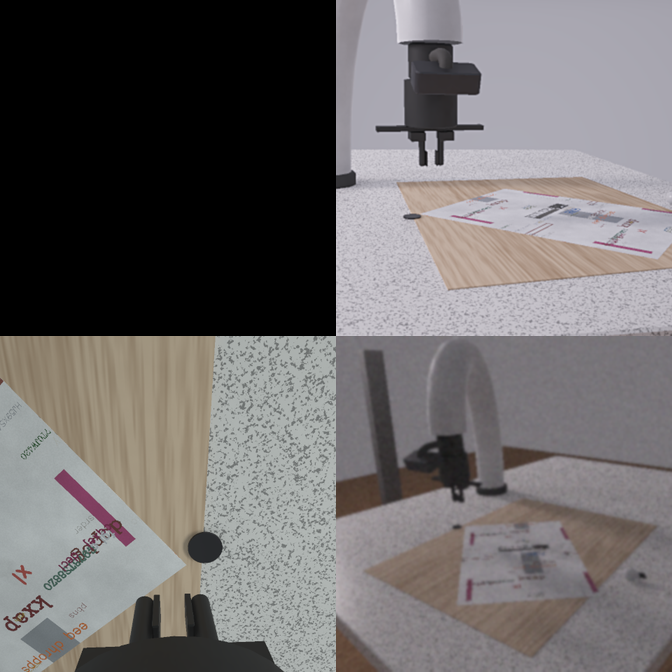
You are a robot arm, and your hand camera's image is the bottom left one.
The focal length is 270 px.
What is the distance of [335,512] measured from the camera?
168mm

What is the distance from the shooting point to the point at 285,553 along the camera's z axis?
0.585ft

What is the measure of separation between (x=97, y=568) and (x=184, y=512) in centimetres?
7.2

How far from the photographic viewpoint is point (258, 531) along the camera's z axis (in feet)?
0.567

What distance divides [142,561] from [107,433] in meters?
0.085

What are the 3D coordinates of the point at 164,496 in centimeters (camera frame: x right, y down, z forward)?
(-0.2, -0.4, 16.4)

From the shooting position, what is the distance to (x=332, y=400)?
145 millimetres

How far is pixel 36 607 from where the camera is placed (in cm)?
19.4

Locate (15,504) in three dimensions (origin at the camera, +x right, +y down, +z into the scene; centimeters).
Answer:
(-9.5, 0.1, 16.6)

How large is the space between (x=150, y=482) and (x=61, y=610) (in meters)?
0.118

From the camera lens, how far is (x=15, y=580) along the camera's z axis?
0.609ft

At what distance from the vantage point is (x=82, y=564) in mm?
180

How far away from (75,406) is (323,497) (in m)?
0.156

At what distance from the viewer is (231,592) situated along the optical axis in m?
0.190

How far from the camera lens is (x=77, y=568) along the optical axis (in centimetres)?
18.2

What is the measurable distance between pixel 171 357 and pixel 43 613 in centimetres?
19.1

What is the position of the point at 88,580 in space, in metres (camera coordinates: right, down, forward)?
(-0.055, 0.053, 0.185)
